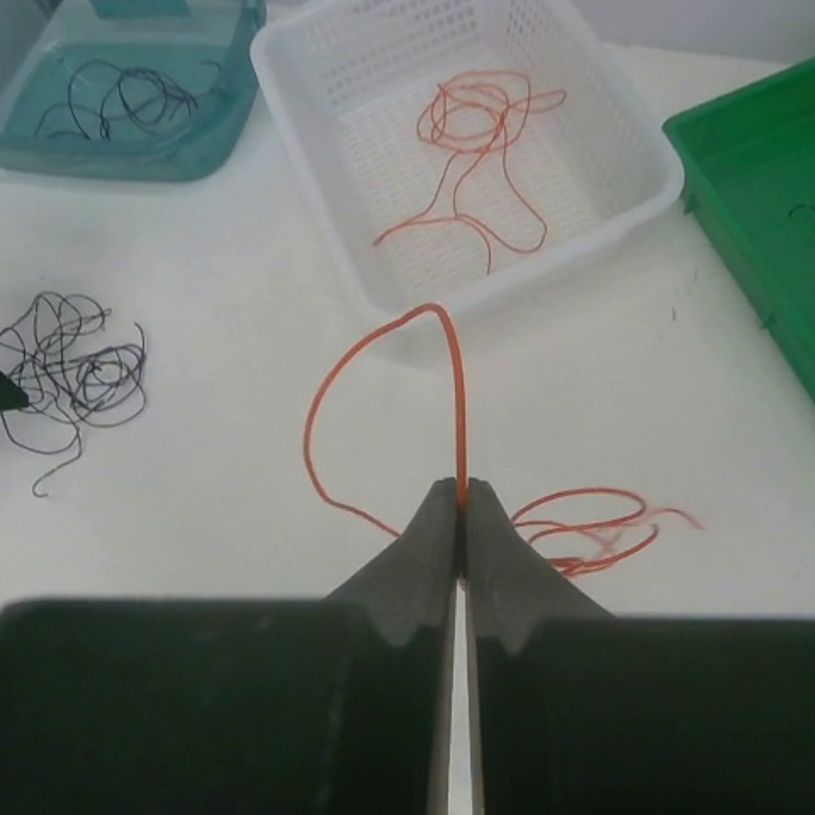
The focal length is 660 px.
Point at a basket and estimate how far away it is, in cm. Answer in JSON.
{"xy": [350, 68], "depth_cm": 65.5}
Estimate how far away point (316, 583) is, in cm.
52.9
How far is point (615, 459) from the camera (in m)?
0.531
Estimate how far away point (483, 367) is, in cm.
57.4
